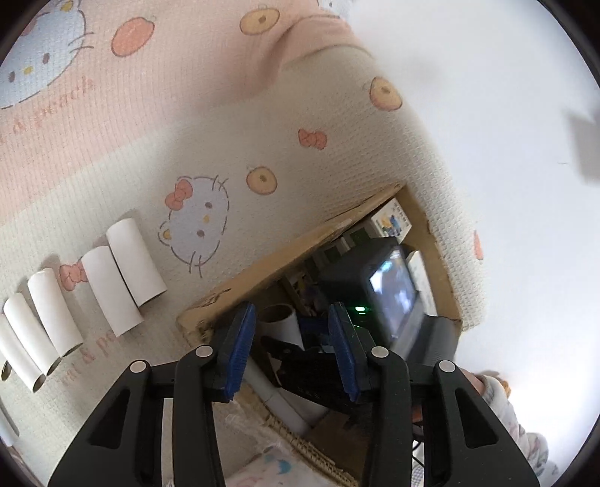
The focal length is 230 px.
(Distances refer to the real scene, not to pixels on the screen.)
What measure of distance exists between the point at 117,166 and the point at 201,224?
167mm

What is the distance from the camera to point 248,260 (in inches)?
13.24

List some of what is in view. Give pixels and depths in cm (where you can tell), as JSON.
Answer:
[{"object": "waffle-textured cartoon-print blanket", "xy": [169, 124], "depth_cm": 30.4}, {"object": "box", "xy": [300, 247]}]

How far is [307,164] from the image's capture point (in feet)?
1.25

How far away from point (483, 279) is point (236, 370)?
387mm

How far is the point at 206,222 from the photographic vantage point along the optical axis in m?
0.32

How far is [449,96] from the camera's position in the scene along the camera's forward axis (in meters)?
0.27

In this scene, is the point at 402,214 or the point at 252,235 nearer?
the point at 402,214

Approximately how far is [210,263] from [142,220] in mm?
115

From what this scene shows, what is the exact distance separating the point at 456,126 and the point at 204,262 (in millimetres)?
473

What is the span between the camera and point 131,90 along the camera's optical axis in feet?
0.73

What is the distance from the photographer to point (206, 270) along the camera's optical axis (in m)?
0.30

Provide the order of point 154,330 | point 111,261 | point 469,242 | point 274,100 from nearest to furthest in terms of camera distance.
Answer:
point 111,261 < point 154,330 < point 469,242 < point 274,100

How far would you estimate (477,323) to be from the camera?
28.8 centimetres

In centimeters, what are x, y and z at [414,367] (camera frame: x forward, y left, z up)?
(7.1, -4.5, -4.5)

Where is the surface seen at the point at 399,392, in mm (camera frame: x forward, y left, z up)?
(55, -31, -43)

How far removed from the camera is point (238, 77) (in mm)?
330
